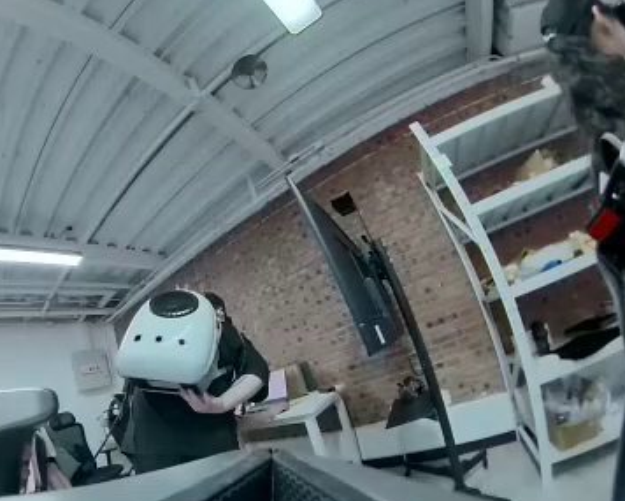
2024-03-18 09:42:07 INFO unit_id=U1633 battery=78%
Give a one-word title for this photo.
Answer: Workshop
Camera-to-point column 352, row 384 range?
Answer: about 1.89 m
I need to know: is the person seen at column 190, row 406 over 0.4 m from the camera? Answer yes or no.
Answer: yes
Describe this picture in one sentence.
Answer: A tilted wide-angle view shows a person in dark clothes with a rounded white object in front of their face, in a room with a brick wall, a large screen on a stand and white metal shelving.
Quick one: the screen seen at column 346, row 287 nearer the lens than the brick wall seen at column 264, row 280? Answer yes or no.
Answer: yes
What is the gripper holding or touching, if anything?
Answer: Nothing that can be seen
More than 1 m between the camera and point column 244, row 197? Answer yes or no.
Answer: yes
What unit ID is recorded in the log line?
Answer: The unit ID is U1633.
